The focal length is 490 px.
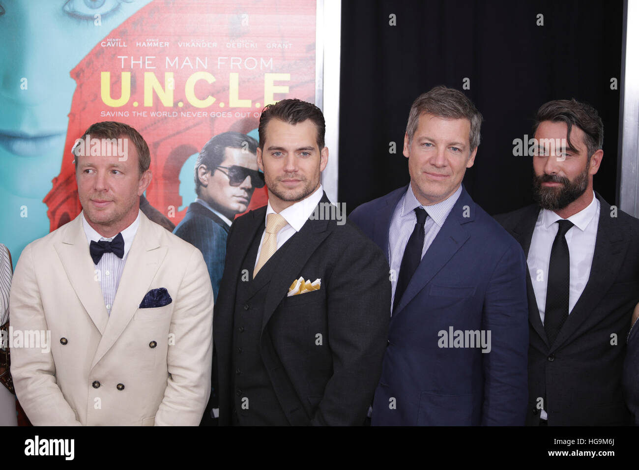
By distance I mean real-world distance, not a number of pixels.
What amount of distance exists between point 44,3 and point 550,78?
8.71ft

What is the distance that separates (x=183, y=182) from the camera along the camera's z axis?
8.43ft

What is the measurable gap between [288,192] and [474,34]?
1.43 meters

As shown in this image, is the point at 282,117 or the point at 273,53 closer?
the point at 282,117

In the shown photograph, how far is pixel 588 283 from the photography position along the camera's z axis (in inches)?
85.8

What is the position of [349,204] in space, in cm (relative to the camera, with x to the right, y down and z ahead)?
(16, -17, 267)

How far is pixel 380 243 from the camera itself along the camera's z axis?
2.28m

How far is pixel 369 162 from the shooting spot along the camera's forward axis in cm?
266

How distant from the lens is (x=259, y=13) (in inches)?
99.0

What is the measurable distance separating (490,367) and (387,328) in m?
0.47

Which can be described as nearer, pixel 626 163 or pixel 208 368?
pixel 208 368

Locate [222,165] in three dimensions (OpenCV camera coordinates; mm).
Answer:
(-503, -360, 2561)

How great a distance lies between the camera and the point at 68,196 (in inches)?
100

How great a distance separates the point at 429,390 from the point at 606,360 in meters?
0.82

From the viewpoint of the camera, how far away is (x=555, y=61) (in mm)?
2648

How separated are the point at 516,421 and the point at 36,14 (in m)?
2.97

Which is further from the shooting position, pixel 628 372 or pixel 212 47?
pixel 212 47

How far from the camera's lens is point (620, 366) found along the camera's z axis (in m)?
2.22

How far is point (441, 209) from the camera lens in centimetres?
218

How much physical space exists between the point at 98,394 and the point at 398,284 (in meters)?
1.36

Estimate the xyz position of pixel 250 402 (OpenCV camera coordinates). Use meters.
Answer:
(-0.28, 0.69, 2.04)
